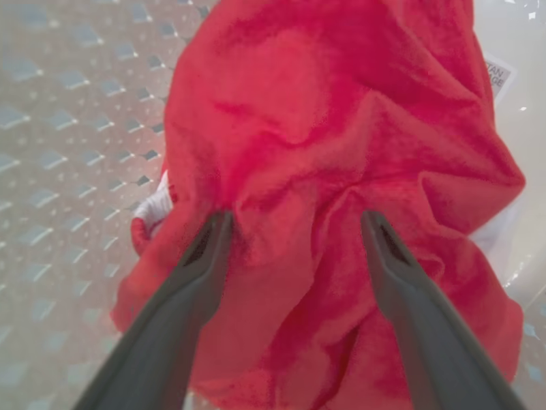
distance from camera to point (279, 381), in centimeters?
~12.2 centimeters
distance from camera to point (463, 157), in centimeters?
~10.9 centimeters
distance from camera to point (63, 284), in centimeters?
~13.1 centimeters
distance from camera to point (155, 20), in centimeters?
~12.2 centimeters
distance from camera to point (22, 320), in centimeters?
~11.5 centimeters
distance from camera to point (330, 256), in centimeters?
~11.4 centimeters
